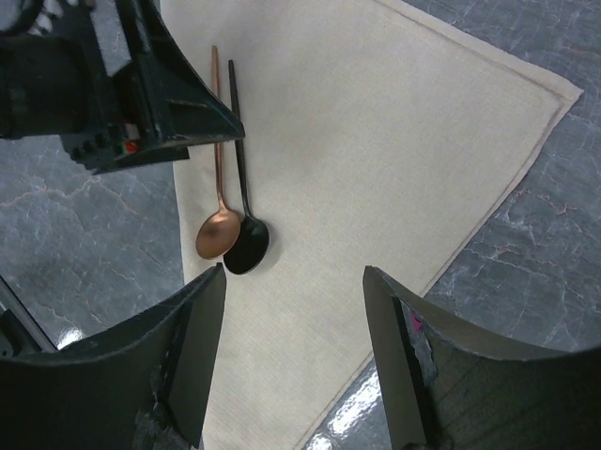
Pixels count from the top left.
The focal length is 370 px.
Looking at this photo, what's the depth of point (x=441, y=232), in millimetres? Roughly is fine. Reply in plain English.
Point (x=441, y=232) sits 295 mm from the camera.
From this vantage point, how far off is point (x=399, y=432), in millimetres? Roughly is fine. Reply in plain English.
Point (x=399, y=432) has a depth from the camera of 101 mm.
which one is more distant point (x=15, y=60) or point (x=371, y=29)
Reply in plain English.
Seen from the camera, of point (x=15, y=60) and point (x=371, y=29) the further one is point (x=371, y=29).
Please estimate how far point (x=552, y=299) lies from point (x=15, y=60). Give it in millimetres. Roughly is fine. Reply in plain English.
In the real scene, point (x=552, y=299) and point (x=15, y=60) are separated by 374 mm, point to point.
the depth at point (x=552, y=299), in millimetres? Roughly is fine. Reply in plain English.
Measured from the camera, point (x=552, y=299) is 272 mm away.
So how far away from us is point (x=267, y=262) in this picture, in millimetres? Roughly is fine. Reply in plain English.
The range from the camera to point (x=267, y=262) is 338 mm.
